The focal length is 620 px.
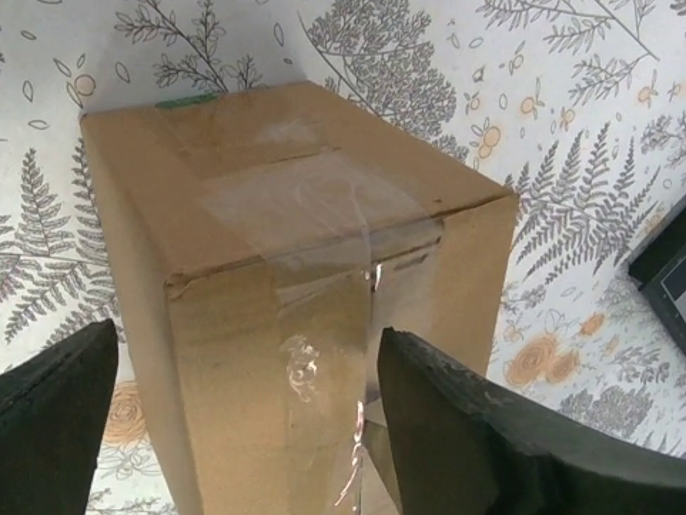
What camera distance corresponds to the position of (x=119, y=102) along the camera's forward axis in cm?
21.5

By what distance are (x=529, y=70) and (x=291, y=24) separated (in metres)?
0.136

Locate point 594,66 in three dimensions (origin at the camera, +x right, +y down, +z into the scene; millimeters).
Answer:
(128, -99, 339)

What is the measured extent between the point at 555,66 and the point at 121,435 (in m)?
0.285

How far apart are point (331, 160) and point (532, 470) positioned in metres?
0.122

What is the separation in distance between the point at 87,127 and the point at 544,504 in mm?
188

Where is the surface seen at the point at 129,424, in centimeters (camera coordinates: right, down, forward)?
(-10.6, 8.3, 29.1)

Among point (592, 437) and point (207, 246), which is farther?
point (207, 246)

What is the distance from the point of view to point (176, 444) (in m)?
0.174

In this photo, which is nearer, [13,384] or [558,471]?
[558,471]

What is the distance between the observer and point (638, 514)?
2.08 inches

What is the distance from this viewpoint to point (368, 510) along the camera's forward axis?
0.196 metres

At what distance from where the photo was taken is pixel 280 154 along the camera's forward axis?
0.595ft

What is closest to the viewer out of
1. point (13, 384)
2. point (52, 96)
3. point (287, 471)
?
point (13, 384)

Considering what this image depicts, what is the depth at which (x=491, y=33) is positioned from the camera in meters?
0.292

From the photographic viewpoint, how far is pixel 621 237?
0.435 meters

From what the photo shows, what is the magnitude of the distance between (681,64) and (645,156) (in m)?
0.054

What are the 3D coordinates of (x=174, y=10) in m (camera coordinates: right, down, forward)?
(-0.060, -0.088, 0.211)

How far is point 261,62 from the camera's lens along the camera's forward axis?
238 mm

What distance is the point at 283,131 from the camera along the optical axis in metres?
0.198

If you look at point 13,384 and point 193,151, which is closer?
point 13,384

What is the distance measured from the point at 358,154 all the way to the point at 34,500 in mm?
127

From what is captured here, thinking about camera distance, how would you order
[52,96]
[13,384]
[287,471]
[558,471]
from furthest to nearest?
[52,96] → [287,471] → [13,384] → [558,471]
